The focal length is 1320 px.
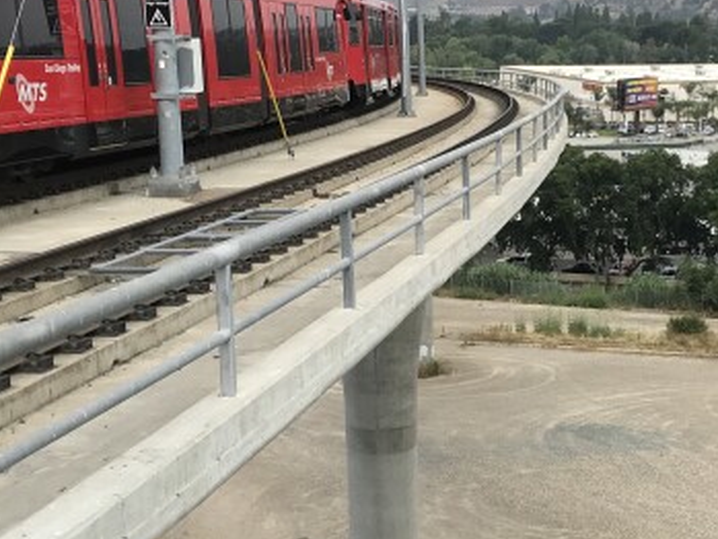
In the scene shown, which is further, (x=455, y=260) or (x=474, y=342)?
(x=474, y=342)

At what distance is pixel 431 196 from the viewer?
749 inches

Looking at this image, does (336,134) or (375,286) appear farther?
(336,134)

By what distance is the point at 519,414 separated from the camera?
126ft

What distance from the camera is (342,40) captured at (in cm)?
3366

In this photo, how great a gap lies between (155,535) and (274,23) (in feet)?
70.7

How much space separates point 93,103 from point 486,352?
102ft

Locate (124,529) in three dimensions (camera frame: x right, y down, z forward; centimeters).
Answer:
(-108, 121, 624)

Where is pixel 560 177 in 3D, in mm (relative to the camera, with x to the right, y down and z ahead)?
(9888, -4514, 64476)

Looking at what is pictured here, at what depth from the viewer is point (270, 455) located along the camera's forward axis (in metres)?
35.5

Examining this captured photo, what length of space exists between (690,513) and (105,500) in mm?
24704

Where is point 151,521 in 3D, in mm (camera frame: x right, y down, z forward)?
(-996, 1224, 6512)

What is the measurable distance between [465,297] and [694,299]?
1040cm

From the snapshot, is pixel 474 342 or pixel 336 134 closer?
pixel 336 134

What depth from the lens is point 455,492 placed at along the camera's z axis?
102 ft

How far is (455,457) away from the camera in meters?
34.0

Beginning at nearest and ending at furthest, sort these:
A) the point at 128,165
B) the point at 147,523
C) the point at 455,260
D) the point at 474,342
the point at 147,523
the point at 455,260
the point at 128,165
the point at 474,342

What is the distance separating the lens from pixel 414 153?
25560 mm

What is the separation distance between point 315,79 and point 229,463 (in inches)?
937

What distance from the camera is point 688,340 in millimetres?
48238

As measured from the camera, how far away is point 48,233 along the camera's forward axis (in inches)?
565

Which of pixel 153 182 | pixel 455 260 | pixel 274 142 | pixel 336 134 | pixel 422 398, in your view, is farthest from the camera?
pixel 422 398

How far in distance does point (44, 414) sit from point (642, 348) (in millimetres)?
41465
